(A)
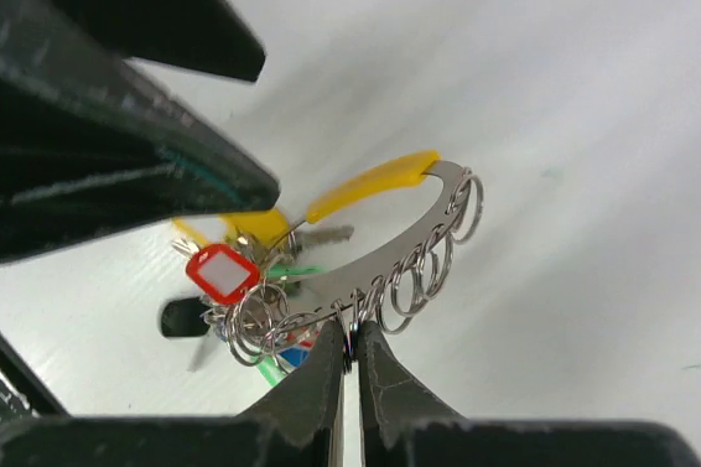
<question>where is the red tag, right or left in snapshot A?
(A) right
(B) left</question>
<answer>B</answer>
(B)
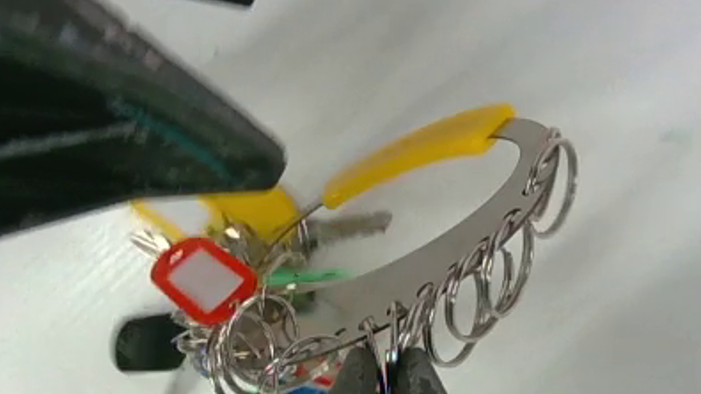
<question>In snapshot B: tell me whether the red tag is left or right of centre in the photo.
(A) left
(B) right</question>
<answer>A</answer>
